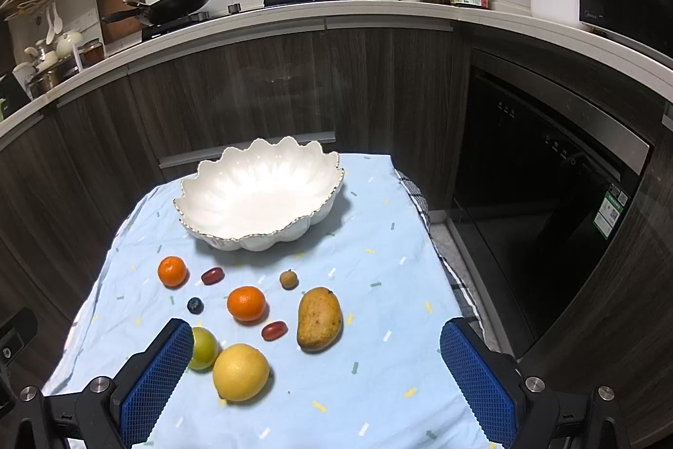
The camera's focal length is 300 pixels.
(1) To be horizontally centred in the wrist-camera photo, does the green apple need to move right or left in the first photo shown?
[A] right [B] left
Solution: A
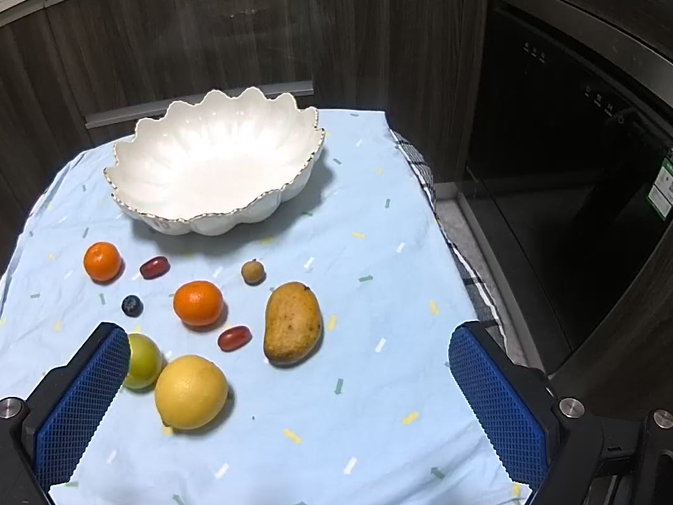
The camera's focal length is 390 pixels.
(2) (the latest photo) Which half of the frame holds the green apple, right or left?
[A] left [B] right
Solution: A
